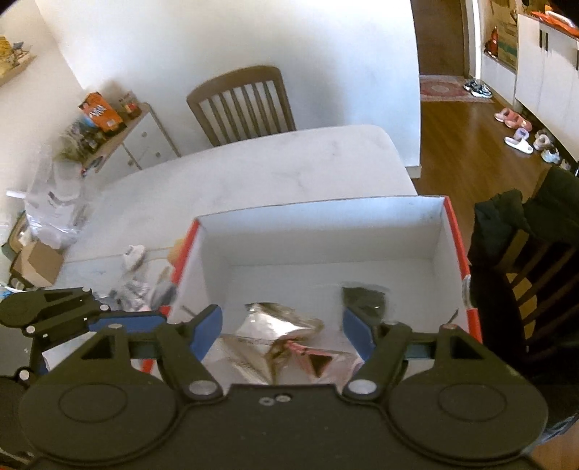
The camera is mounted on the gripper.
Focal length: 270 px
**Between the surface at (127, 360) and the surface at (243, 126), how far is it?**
1.299 meters.

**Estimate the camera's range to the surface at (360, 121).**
1.135 meters.

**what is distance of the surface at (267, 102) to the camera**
1.072 meters.

